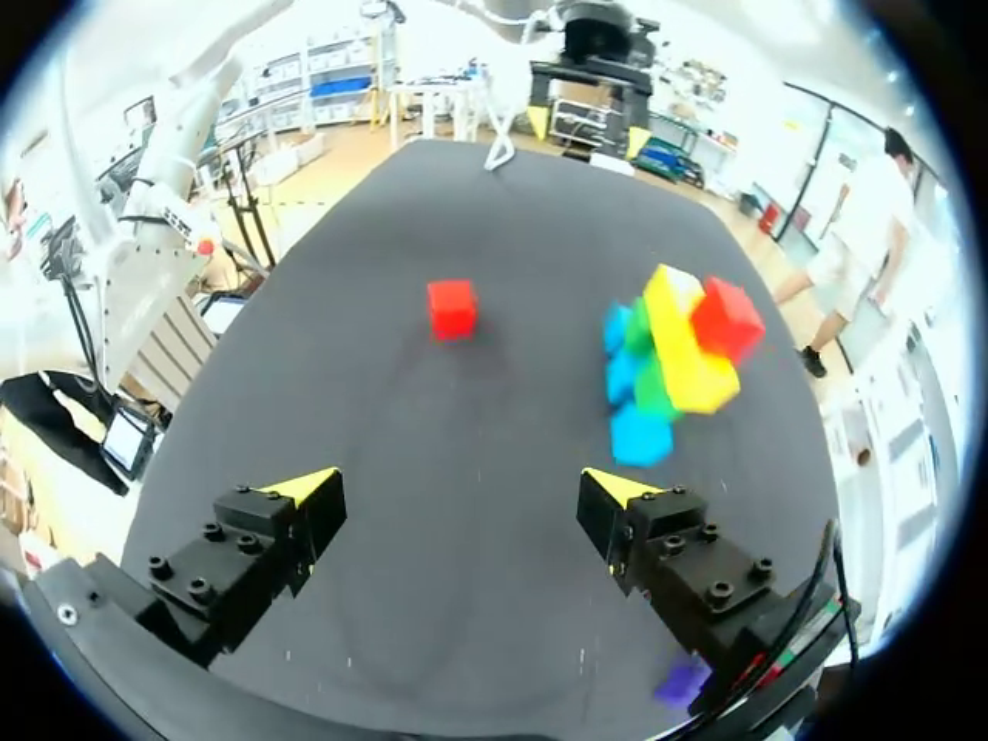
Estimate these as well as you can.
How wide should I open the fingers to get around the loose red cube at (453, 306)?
Best guess: 3.4 cm.
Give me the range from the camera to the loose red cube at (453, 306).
I'd say 22.8 cm.
